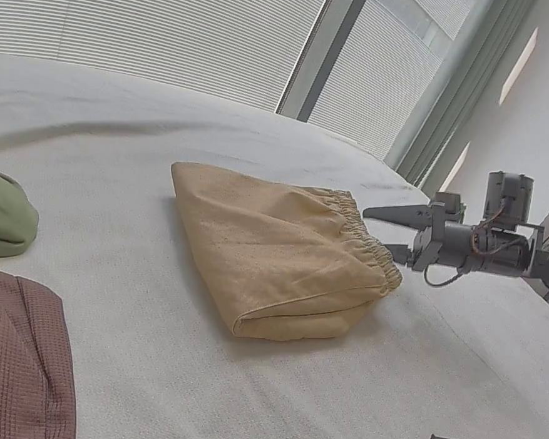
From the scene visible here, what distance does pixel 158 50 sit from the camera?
1.145m

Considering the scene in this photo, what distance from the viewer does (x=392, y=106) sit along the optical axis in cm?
173.9

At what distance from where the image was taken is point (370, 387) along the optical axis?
0.265m

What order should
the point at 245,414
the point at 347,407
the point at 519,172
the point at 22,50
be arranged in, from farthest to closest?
the point at 519,172 > the point at 22,50 > the point at 347,407 > the point at 245,414

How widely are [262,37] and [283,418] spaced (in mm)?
1456

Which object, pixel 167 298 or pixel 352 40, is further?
pixel 352 40

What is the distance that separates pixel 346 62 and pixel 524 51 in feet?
4.209

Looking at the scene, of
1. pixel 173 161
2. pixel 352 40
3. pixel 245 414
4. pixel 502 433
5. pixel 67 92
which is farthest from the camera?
pixel 352 40

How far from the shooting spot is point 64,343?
181 millimetres

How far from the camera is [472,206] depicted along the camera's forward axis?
192.3 centimetres

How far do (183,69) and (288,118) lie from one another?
0.482 metres

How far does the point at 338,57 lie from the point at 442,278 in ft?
4.036

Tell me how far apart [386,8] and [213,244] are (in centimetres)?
160.2

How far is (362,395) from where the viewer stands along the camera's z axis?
254 millimetres

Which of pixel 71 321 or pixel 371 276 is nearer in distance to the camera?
pixel 71 321

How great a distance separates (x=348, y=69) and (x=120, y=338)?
1590 mm

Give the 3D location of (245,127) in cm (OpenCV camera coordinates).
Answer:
(-8.0, -25.8, 90.3)

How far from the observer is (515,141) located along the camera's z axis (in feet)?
5.705

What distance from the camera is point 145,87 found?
916 millimetres

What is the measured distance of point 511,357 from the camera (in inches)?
16.87

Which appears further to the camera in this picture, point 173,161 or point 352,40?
point 352,40

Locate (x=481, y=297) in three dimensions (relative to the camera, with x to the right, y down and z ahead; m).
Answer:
(0.423, 0.143, 0.578)

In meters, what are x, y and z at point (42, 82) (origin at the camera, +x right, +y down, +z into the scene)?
(-0.515, -0.334, 0.629)
